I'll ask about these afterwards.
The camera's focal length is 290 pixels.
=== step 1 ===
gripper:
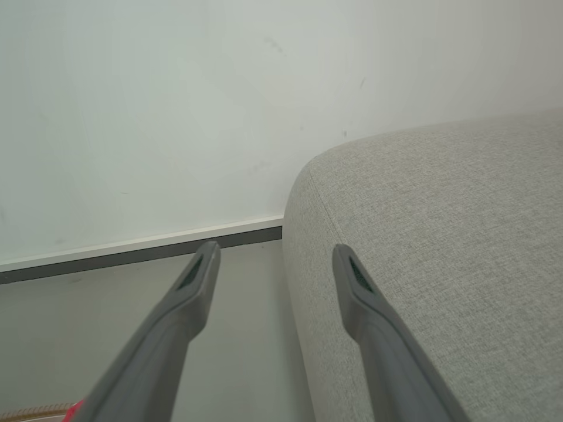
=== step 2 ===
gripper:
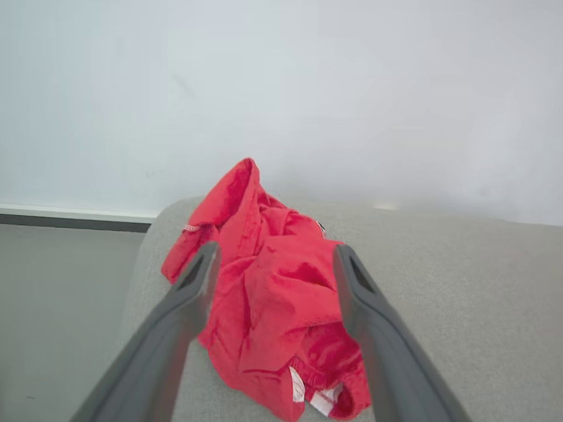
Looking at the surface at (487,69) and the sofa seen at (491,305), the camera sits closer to the sofa seen at (491,305).
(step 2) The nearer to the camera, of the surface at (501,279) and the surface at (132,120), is the surface at (501,279).
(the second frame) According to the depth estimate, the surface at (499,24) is fifty centimetres from the camera.
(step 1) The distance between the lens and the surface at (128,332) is fifty-five centimetres.
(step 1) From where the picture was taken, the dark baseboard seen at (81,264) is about sixty-nine centimetres away.
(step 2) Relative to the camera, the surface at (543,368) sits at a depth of thirty-two centimetres.
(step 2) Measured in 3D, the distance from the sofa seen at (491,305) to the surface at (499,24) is forty-seven centimetres.
